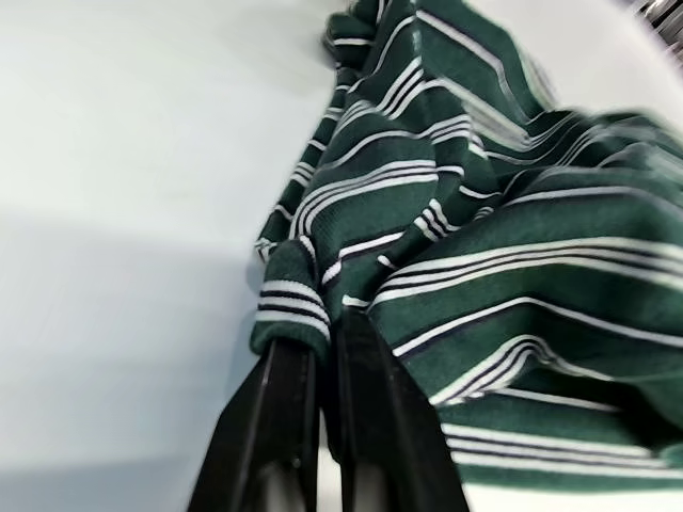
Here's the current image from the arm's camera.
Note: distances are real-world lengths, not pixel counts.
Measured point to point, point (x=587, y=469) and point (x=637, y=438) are 3 centimeters apart.
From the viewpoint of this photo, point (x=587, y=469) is 12 centimeters away.
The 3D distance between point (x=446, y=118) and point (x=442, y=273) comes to 9 centimeters.
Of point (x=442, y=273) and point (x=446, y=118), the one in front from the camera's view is point (x=442, y=273).
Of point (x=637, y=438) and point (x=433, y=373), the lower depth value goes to point (x=433, y=373).
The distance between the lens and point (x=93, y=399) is 9 centimeters.
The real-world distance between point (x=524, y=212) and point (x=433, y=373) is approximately 6 centimeters.
